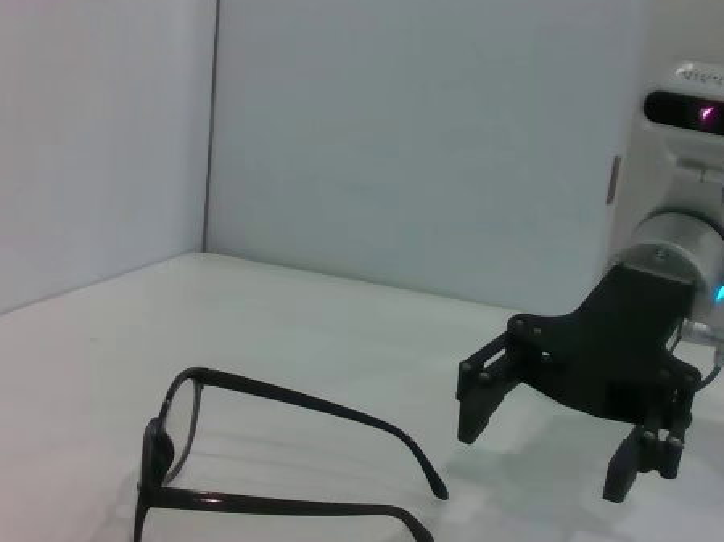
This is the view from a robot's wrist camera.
- Less than 64 in from the camera: is that where the spot at pixel (394, 343) is?
- Yes.
- I want to know how far the spot at pixel (97, 459) is from the camera. Reply in plain English.
- Depth: 20.2 in.
- Tell me if the spot at pixel (102, 150) is beyond 48 in from the camera.
- No.
- distance from camera to the spot at pixel (414, 63)? Reply in plain English.
- Maybe 35.0 in.
- For the log: distance between the spot at pixel (505, 475) and the spot at pixel (102, 150)? Reply in plain English.
- That's roughly 16.8 in.
- Distance of the spot at pixel (505, 475) from the lens? Reply in plain English.
- Roughly 21.6 in.
